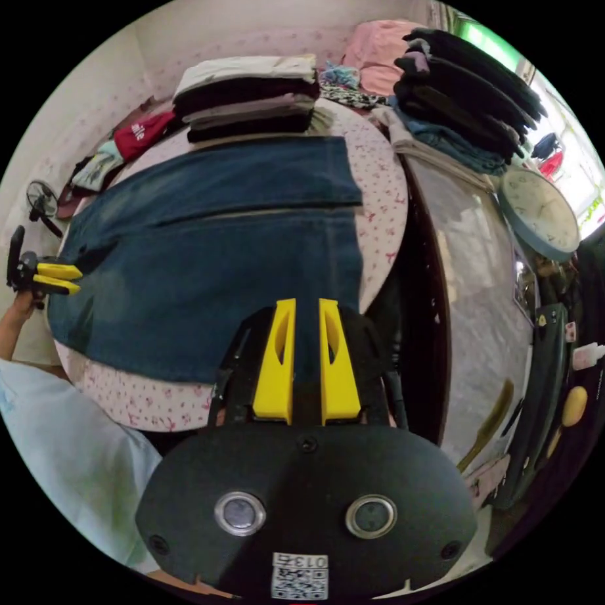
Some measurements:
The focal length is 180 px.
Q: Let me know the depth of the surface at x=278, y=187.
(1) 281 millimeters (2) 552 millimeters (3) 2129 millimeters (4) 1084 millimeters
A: 1
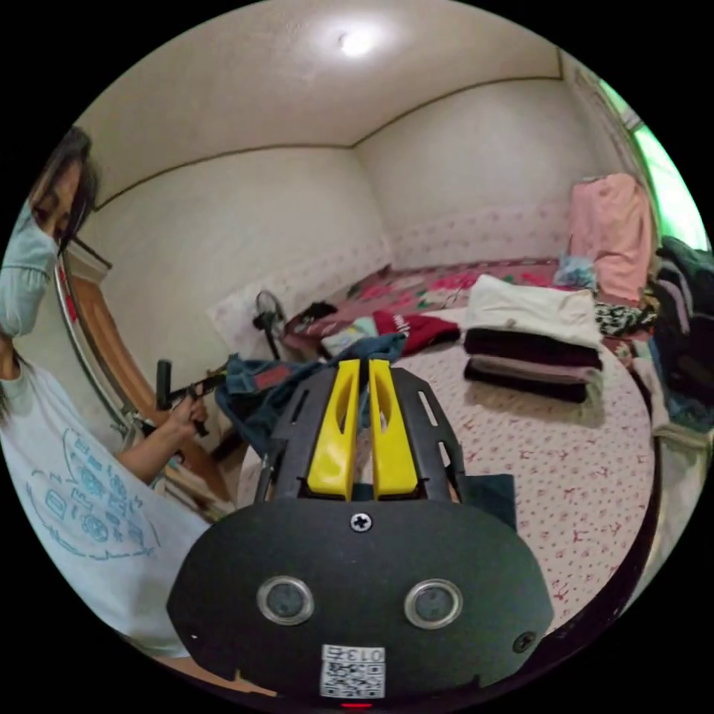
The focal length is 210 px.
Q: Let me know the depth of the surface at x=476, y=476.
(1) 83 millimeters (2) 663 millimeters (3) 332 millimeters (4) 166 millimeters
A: 3
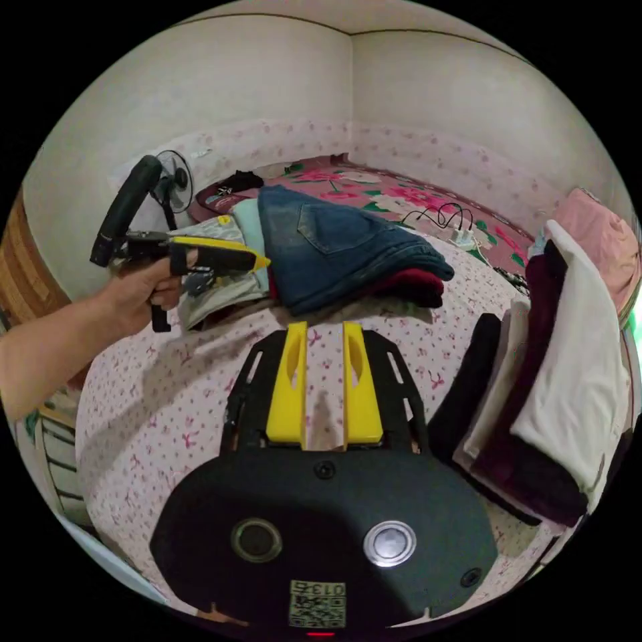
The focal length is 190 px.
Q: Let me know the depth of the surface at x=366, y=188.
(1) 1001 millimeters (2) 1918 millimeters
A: 1
